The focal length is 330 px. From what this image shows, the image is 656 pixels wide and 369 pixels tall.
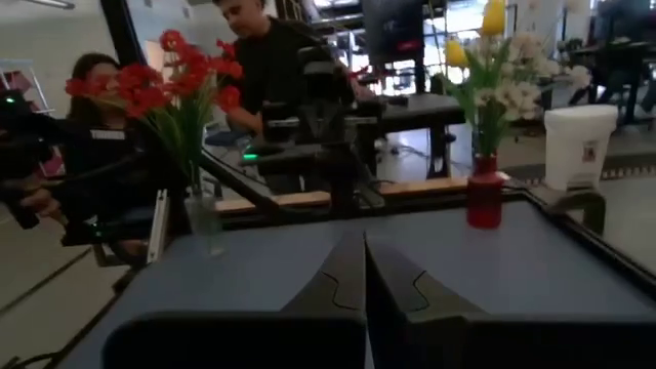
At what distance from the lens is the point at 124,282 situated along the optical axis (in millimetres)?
569

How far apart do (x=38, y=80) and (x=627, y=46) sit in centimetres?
690.3

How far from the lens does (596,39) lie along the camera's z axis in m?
3.80

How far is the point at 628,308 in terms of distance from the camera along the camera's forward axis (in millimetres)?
378

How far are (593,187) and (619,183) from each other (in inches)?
7.95

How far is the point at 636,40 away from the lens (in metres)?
3.56

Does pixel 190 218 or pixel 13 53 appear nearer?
pixel 190 218

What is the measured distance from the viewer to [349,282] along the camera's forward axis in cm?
7.0

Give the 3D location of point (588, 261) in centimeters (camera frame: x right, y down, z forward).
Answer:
(36.4, 10.7, 46.5)

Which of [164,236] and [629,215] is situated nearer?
[164,236]

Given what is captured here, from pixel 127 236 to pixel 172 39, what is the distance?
47.4 centimetres

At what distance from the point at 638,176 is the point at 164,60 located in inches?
140.91

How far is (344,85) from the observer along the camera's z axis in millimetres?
518

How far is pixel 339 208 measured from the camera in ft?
2.31

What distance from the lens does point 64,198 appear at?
71.0 centimetres

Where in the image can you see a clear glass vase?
(205, 220)

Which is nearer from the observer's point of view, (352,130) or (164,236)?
(352,130)

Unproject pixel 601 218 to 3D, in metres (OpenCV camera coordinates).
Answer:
(0.473, 0.058, 0.577)
